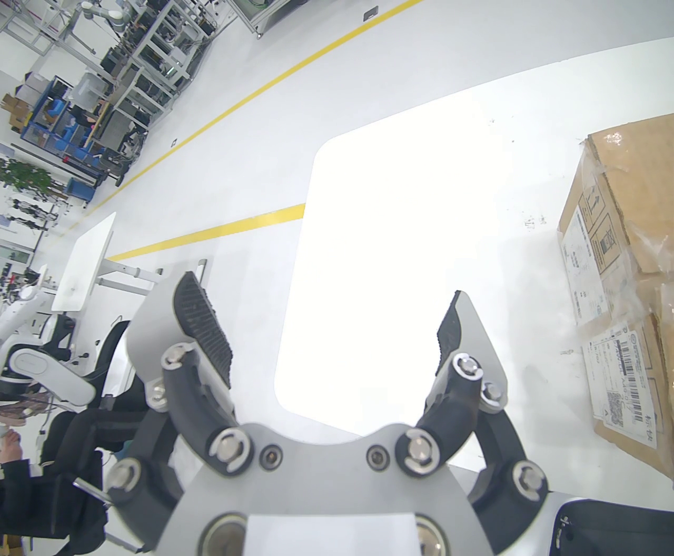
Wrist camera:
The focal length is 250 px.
[request] From the camera, how far is the point at <486, 131>? Answer in cm.
[reply] 39.1
[request] How much distance separates the camera from the point at <78, 403>? Answer in cm.
[reply] 117.0
[request] whether the point at <206, 254> is farther from the viewer than the point at <79, 194>
[reply] No
[request] Estimate the distance between the camera and the point at <563, 293>. Answer in cm.
[reply] 28.6
[request] When you look at this picture and think about how far things are from the camera, which would you say is nearer, the point at <557, 178> or the point at <208, 66>?
[reply] point at <557, 178>
